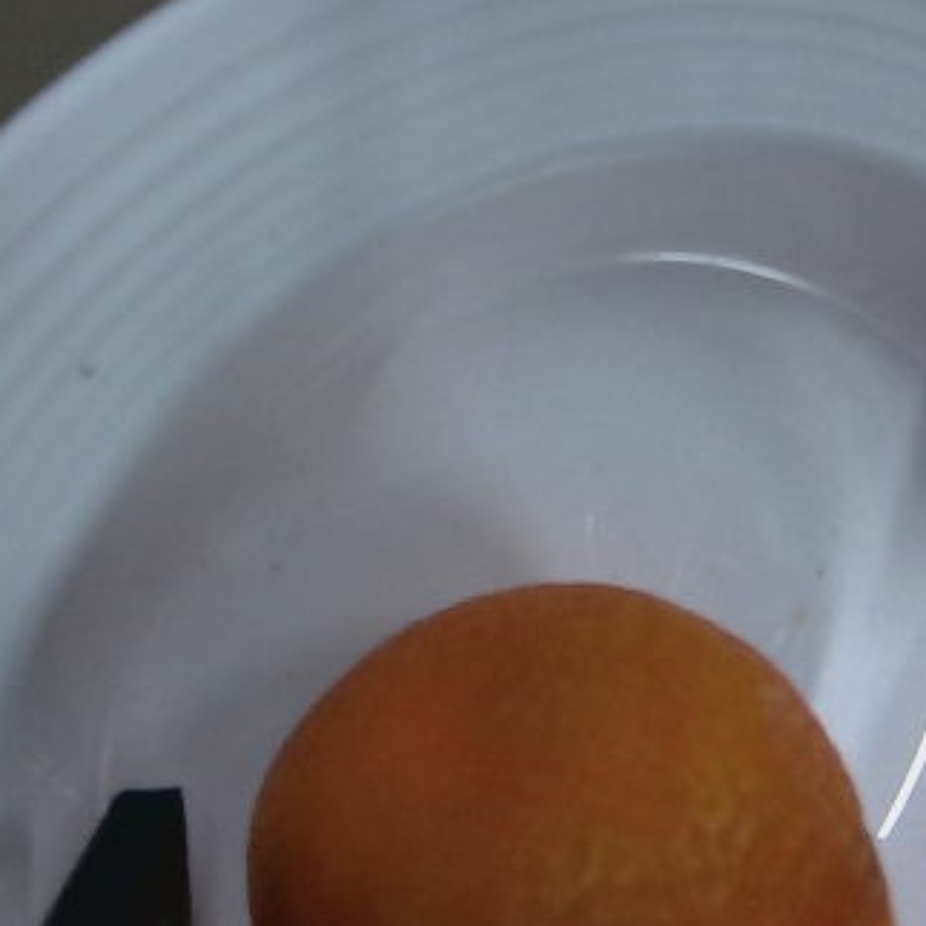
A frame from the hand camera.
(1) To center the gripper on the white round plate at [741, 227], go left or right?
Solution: right
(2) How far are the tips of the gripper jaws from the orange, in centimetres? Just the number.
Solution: 1.4
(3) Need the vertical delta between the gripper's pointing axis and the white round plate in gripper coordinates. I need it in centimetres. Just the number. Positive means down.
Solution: -7.1
